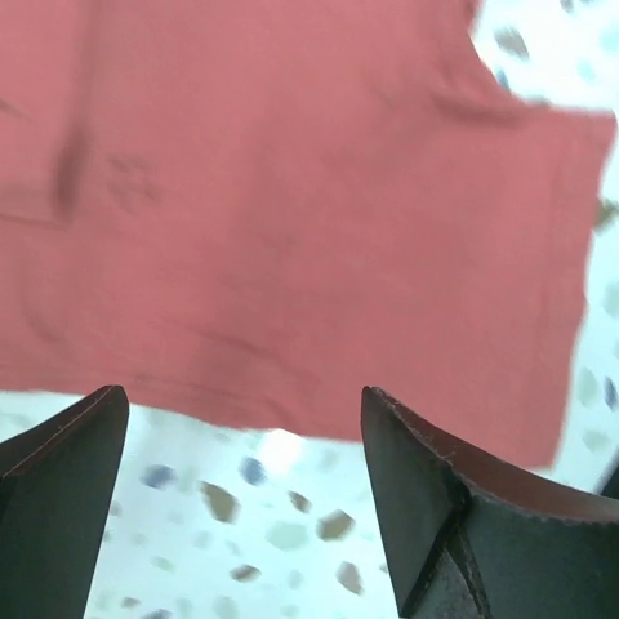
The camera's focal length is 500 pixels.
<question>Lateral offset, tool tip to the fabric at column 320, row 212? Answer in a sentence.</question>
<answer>The sideways correction needed to align the end effector with the fabric at column 320, row 212 is 3.5 centimetres to the right.</answer>
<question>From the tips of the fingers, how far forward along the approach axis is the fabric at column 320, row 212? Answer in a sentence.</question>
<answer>The axial distance from the jaws to the fabric at column 320, row 212 is 12.9 centimetres.</answer>
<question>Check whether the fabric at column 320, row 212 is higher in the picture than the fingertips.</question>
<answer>Yes.</answer>
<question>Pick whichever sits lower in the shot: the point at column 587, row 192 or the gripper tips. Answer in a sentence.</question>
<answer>The gripper tips are lower in the shot.</answer>
